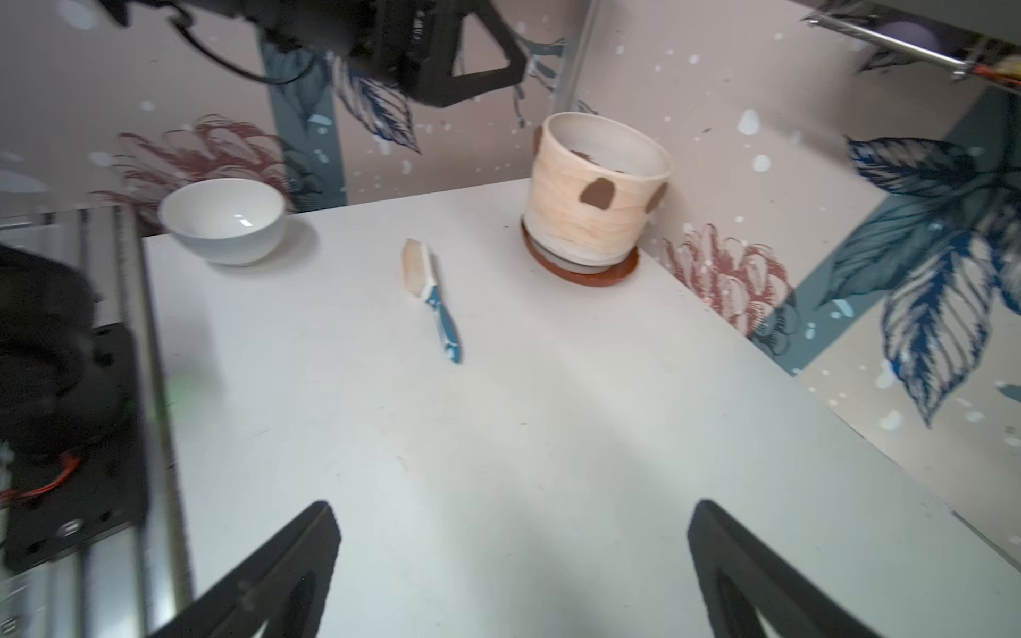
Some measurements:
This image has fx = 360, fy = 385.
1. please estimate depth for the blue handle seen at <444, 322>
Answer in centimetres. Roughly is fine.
It's 44 centimetres away.
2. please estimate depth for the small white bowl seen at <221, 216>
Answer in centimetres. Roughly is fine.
It's 45 centimetres away.
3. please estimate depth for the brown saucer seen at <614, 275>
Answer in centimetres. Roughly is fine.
It's 59 centimetres away.
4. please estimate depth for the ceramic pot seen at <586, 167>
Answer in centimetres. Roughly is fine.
It's 46 centimetres away.
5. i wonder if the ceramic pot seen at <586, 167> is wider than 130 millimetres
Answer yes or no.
yes
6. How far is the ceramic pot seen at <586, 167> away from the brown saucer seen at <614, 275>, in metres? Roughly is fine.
Estimated: 0.19 metres.
